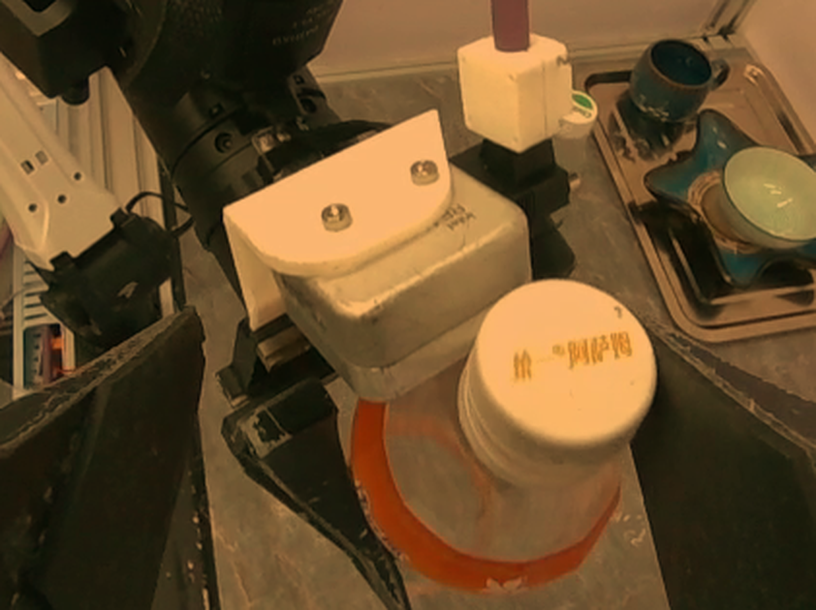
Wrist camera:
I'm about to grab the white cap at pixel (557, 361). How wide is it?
2.7 centimetres

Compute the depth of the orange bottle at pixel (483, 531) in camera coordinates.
15.1 centimetres

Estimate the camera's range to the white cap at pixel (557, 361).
11.4 centimetres

